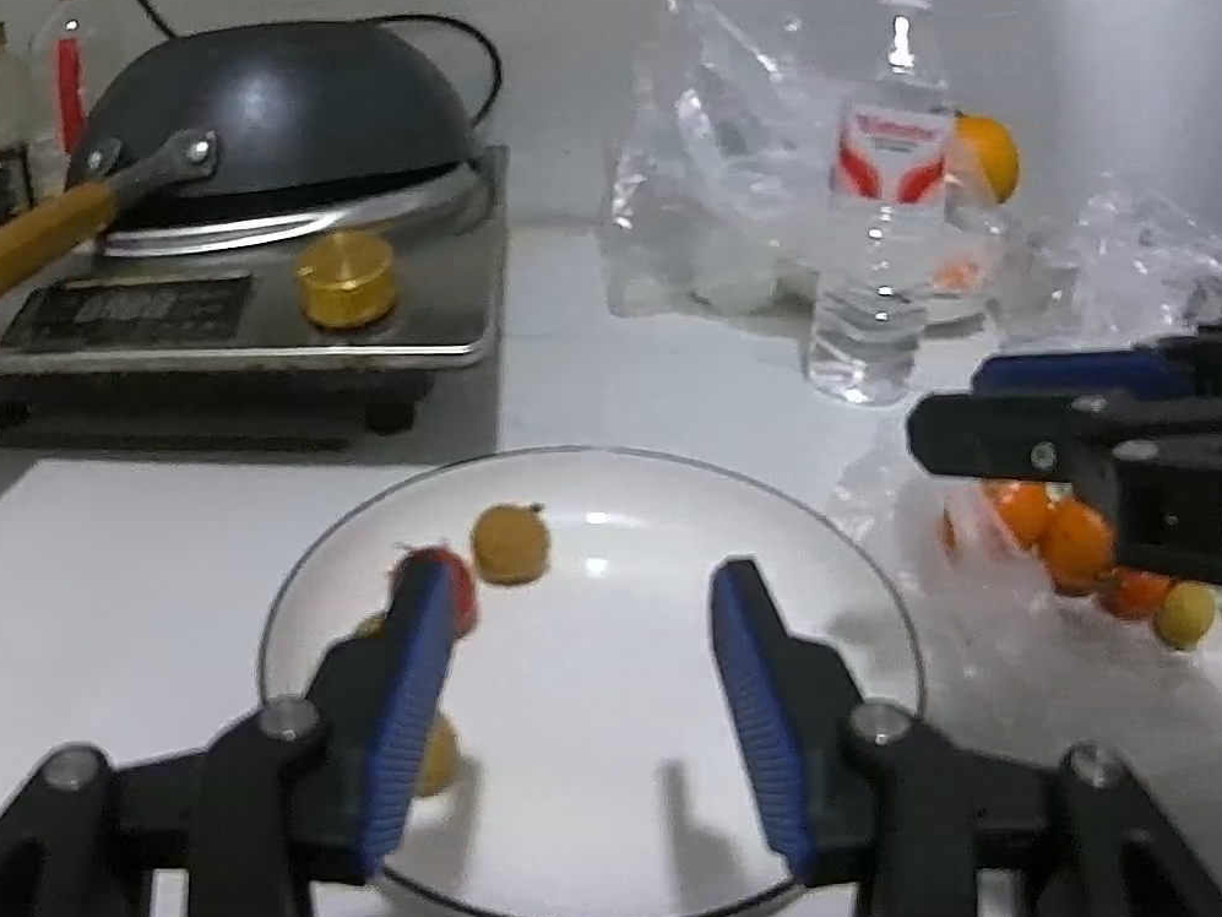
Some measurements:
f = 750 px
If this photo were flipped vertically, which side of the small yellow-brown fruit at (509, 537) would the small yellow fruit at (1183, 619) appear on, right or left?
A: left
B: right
B
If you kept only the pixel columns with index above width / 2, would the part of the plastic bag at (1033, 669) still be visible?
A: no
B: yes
B
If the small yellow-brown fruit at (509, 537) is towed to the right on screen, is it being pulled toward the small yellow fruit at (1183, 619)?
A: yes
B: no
A
